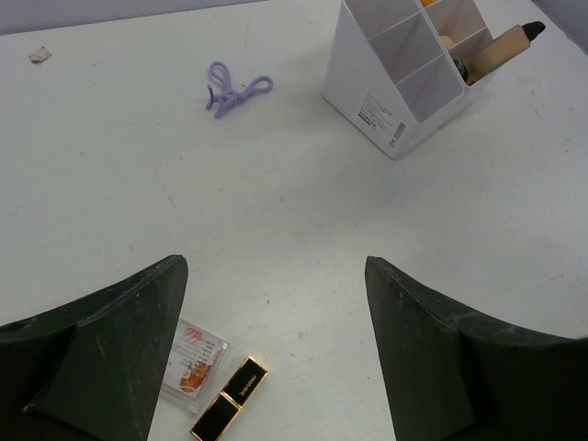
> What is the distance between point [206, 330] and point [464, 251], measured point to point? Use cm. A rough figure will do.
30 cm.
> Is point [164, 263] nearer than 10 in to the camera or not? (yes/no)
Yes.
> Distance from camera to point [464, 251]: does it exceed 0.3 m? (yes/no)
Yes.
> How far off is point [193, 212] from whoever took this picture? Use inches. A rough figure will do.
15 in.
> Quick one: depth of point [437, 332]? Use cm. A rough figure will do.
8 cm.
